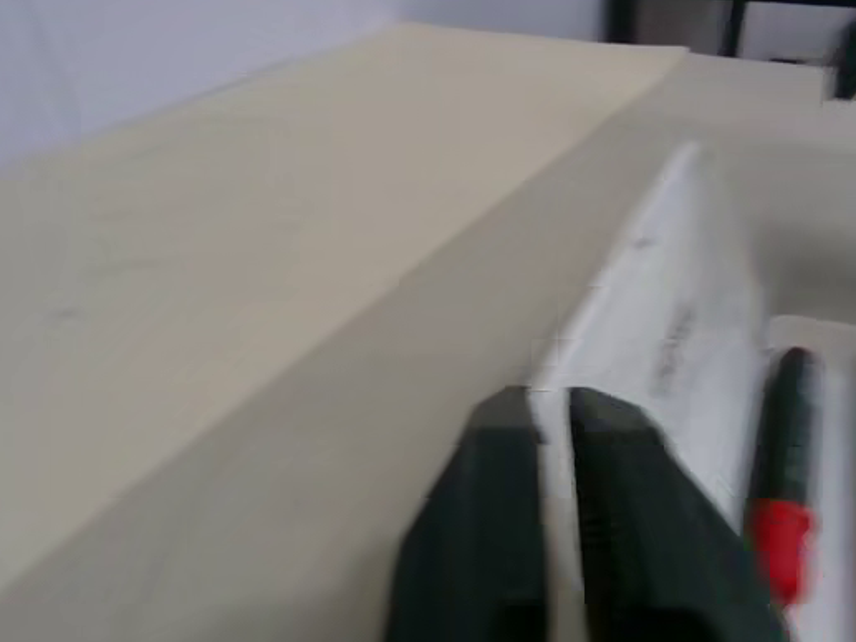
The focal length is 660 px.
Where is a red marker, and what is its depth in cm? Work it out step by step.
Pixel: (782, 518)
Edges: (753, 475), (809, 477)
Size in the image = sqrt((809 - 753)^2 + (477 - 475)^2) = 56 px
Actual size ≈ 1.8 cm
Distance = focal length * actual size / size in the image = 660 * 1.8 / 56 = 21.2 cm
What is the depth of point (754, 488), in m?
0.215
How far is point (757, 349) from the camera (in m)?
0.271
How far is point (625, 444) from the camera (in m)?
0.075
